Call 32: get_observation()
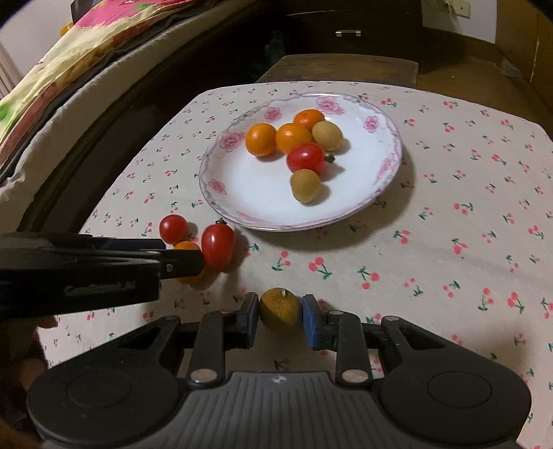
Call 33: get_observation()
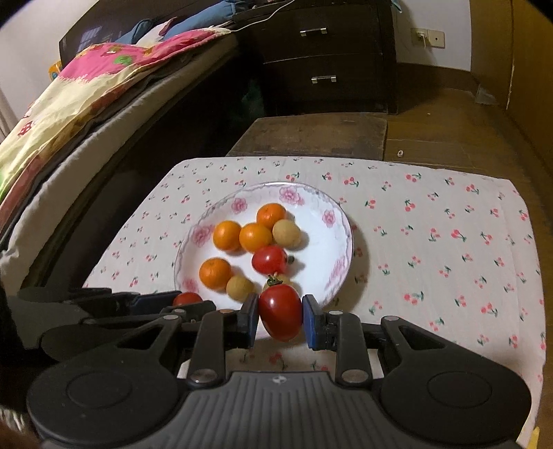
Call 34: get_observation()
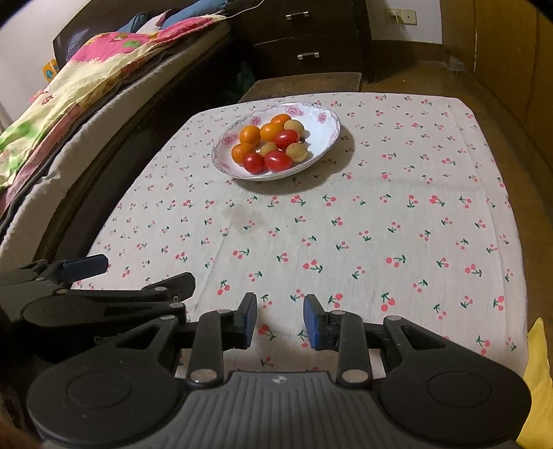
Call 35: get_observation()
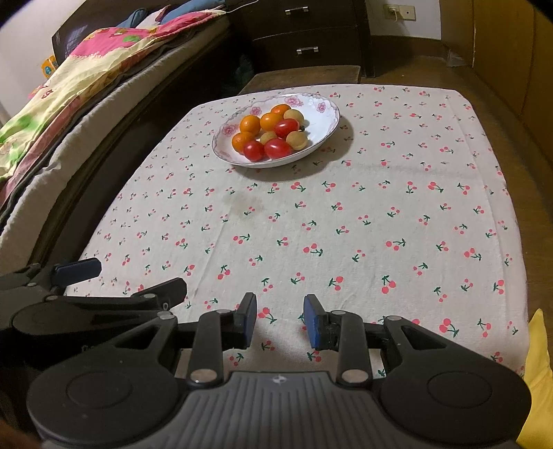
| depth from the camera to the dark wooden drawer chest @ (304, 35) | 830 mm |
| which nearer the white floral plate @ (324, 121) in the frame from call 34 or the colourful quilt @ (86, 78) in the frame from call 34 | The white floral plate |
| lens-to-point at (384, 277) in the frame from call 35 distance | 218 mm |
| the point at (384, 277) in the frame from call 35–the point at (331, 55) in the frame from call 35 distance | 1083 mm |
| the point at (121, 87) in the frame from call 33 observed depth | 406 mm |
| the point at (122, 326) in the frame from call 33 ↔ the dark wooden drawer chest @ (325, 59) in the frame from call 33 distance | 992 mm |
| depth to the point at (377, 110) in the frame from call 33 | 878 mm |
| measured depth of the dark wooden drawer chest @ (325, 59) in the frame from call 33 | 761 mm |
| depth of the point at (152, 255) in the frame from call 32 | 137 mm |
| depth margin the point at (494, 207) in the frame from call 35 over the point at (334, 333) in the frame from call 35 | 114 mm |
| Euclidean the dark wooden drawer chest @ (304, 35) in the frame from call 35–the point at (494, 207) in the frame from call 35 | 1045 mm |
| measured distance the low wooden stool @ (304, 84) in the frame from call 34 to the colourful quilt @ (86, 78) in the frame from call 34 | 549 mm |
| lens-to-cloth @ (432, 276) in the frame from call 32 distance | 163 mm |
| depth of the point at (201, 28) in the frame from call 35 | 653 mm |
